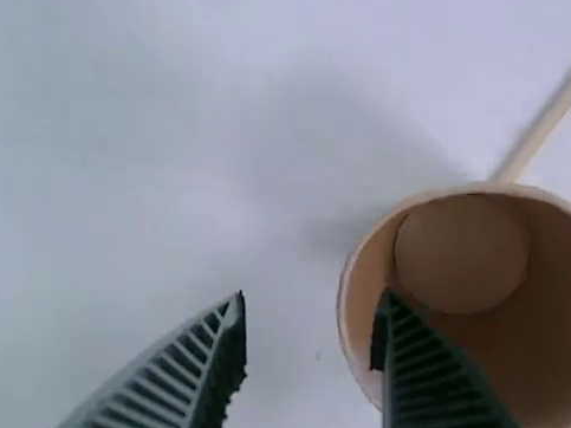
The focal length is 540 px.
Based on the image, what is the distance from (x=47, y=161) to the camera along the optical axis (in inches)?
9.04

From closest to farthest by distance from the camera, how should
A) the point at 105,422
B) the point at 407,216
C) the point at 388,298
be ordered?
the point at 105,422 → the point at 388,298 → the point at 407,216

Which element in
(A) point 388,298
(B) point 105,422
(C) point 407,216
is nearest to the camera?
(B) point 105,422

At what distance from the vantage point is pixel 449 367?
104 mm

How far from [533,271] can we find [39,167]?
0.20 meters

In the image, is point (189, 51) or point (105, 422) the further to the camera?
point (189, 51)

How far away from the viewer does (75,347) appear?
9.58 inches

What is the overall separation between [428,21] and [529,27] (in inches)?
1.52

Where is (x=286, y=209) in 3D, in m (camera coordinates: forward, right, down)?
(0.227, 0.000, -0.002)

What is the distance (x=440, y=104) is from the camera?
219mm

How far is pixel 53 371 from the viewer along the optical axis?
246 millimetres

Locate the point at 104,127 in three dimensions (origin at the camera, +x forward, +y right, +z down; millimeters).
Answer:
(226, -77, -37)

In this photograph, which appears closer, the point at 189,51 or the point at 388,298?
the point at 388,298

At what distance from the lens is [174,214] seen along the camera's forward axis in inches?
9.07

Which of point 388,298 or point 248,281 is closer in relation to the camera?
point 388,298

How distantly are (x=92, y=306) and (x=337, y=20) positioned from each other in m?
0.16

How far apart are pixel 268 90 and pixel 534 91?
0.346 feet

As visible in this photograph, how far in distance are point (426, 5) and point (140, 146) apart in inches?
5.10

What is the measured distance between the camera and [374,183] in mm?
224

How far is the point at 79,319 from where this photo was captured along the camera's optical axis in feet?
0.79

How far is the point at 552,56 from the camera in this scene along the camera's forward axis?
0.703ft

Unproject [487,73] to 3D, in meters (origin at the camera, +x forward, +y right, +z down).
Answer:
(0.217, 0.080, -0.056)
